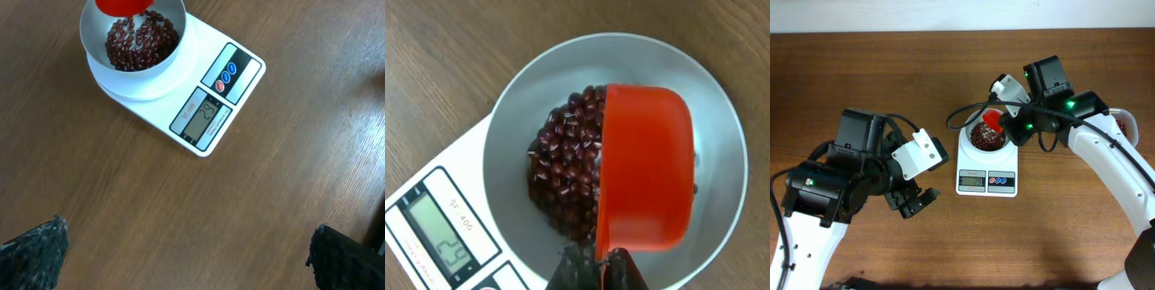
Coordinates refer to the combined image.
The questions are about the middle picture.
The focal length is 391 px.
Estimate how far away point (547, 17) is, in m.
0.278
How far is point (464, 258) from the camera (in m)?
0.239
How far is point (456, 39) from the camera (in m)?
0.280
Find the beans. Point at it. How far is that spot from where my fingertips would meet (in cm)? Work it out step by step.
Where the fingertips would meet: pixel (602, 267), depth ≈ 9.5 cm
Beans: pixel (565, 166), depth ≈ 21.2 cm
Forward = object depth - fingertip depth = 21.2 - 9.5 = 11.7 cm
Right of the fingertips ≈ -2.1 cm
Down from the fingertips ≈ -1.2 cm
Total distance = √(forward² + right² + down²) = √(11.7² + (-2.1)² + (-1.2)²) = 11.9 cm
